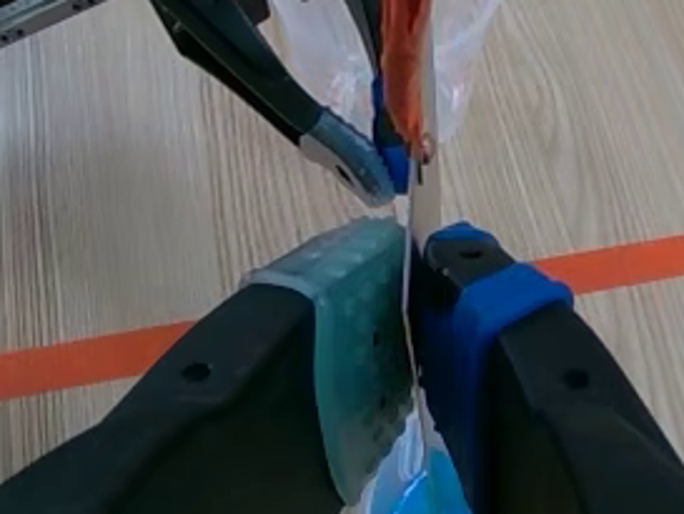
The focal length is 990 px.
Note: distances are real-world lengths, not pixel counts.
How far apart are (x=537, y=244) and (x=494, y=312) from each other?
0.348 m

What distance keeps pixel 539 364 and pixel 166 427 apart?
0.109ft

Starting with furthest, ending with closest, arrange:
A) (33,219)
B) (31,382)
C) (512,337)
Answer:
1. (33,219)
2. (31,382)
3. (512,337)

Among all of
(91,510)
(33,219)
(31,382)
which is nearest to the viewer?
(91,510)

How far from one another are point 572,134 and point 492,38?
0.070 m

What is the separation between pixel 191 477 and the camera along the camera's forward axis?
8.3 cm

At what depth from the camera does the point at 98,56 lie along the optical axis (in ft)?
1.647

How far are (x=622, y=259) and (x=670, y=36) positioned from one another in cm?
13.8

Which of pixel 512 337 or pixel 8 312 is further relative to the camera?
pixel 8 312

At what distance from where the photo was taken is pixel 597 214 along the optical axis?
1.455ft

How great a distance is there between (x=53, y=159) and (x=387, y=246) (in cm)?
38.3

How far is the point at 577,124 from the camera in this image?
0.469m

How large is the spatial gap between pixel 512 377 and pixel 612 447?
0.052ft

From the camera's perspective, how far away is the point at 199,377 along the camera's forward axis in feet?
0.305

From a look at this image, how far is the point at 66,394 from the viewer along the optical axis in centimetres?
42.0

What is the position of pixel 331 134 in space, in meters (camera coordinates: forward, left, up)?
(0.280, 0.002, 0.035)

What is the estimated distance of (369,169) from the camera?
0.937ft

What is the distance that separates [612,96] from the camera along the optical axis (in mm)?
475

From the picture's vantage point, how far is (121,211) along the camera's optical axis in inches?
18.07

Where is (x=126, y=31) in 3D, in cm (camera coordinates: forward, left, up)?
(50.8, 10.5, 11.2)

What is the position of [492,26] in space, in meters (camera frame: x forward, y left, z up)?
(0.501, -0.078, 0.119)

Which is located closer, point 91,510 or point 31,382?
point 91,510

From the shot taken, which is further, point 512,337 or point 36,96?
point 36,96
